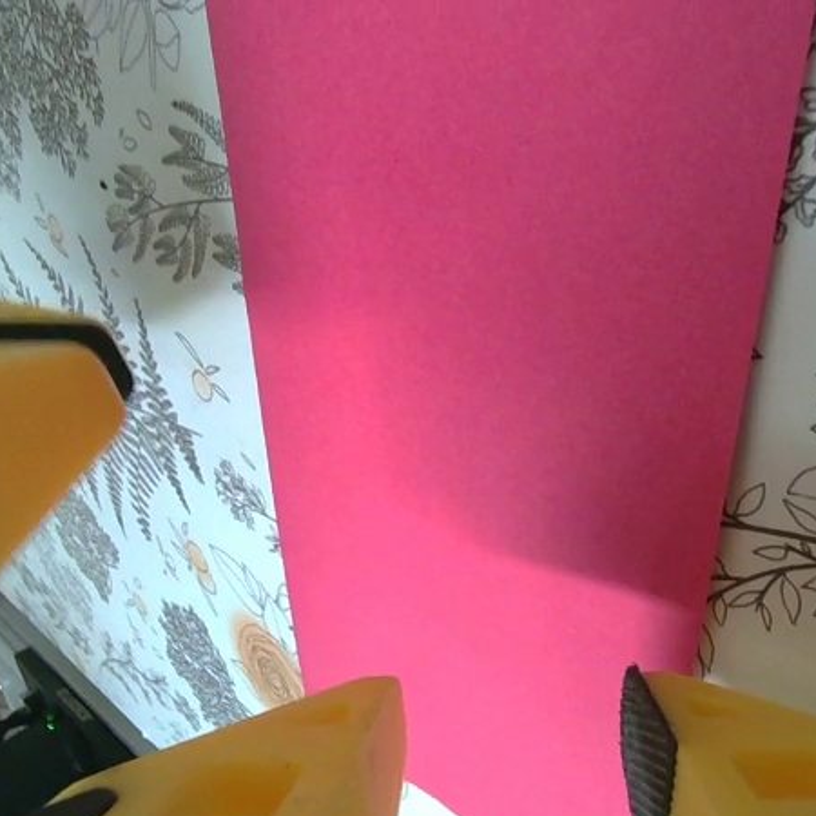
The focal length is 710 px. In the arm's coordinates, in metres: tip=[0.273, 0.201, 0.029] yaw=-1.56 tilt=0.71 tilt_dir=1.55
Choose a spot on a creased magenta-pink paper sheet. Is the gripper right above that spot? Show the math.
Creased magenta-pink paper sheet: pixel (506, 204)
Going straight down, the gripper lands at: (601, 629)
Offset right in the image ≈ -0.016 m
Offset up in the image ≈ 0.061 m
Image right, in the arm's axes = (cos(yaw), sin(yaw)) = (cos(-1.56), sin(-1.56)) = (0.011, -1.000)
Image up, in the arm's axes = (-sin(yaw), cos(yaw)) = (1.000, 0.011)
Move = offset right * image right + offset up * image up = -0.016 * (0.011, -1.000) + 0.061 * (1.000, 0.011) = (0.061, 0.017) m
Goal = tip + move = (0.273, 0.201) + (0.061, 0.017) = (0.334, 0.218) m
Distance to move = sqrt(0.061^2 + 0.017^2) = 0.063 m
Lined up (within 0.02 m)? 0.063 >= 0.02, so no
